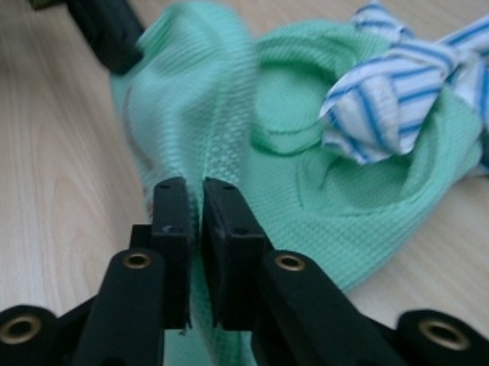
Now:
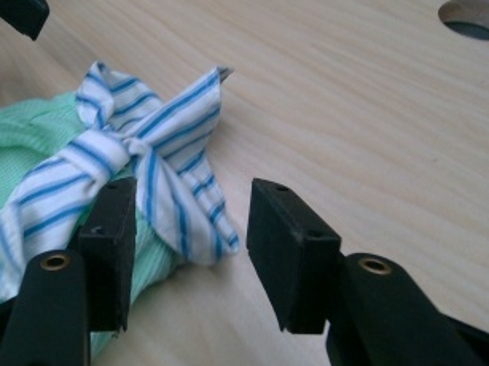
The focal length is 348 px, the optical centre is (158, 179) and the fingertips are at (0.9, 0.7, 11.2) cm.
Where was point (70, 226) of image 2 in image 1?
[430, 104]
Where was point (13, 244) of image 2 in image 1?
[386, 109]
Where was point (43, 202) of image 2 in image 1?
[399, 83]
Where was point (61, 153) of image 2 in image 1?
[391, 52]
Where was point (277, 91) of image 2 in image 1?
out of view
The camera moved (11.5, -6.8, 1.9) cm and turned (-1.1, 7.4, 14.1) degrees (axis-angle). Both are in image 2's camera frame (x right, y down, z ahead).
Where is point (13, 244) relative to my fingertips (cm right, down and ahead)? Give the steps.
Match in image 1: (386, 109)
Lens distortion: small
Corrected for the turn = (386, 109) rotated by (1.1, -7.4, -14.1) degrees = (305, 62)
Parallax in x = 305 - 13 = 292 px
Pixels from centre = 305 - 158 = 147 px
Depth = (focal length * move right - pixels from centre * move ahead) / parallax = (348 * 11.5 - 147 * 1.9) / 292 = (4002 - 279.3) / 292 = 3722.7 / 292 = 12.7 cm
Right of the camera = (x - centre x) * depth / focal length = (13 - 158) * 12.7 / 348 = -5.3 cm
Down from the camera = (y - centre y) * depth / focal length = (244 - 179) * 12.7 / 348 = 2.4 cm
From the fingertips = (right, down, depth) - fingertips = (-5.3, 2.4, 12.7) - (0.9, 0.7, 11.2) = (-6.2, 1.7, 1.5) cm
Between the fingers? no
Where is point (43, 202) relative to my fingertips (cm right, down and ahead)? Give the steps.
Match in image 1: (399, 83)
Lens distortion: small
Corrected for the turn = (399, 83) rotated by (1.1, -7.4, -14.1) degrees = (311, 36)
Parallax in x = 311 - 43 = 268 px
Pixels from centre = 311 - 158 = 153 px
Depth = (focal length * move right - pixels from centre * move ahead) / parallax = (348 * 11.5 - 153 * 1.9) / 268 = (4002 - 290.7) / 268 = 3711.3 / 268 = 13.8 cm
Right of the camera = (x - centre x) * depth / focal length = (43 - 158) * 13.8 / 348 = -4.6 cm
Down from the camera = (y - centre y) * depth / focal length = (202 - 179) * 13.8 / 348 = 0.9 cm
From the fingertips = (right, down, depth) - fingertips = (-4.6, 0.9, 13.8) - (0.9, 0.7, 11.2) = (-5.5, 0.2, 2.6) cm
Between the fingers? no
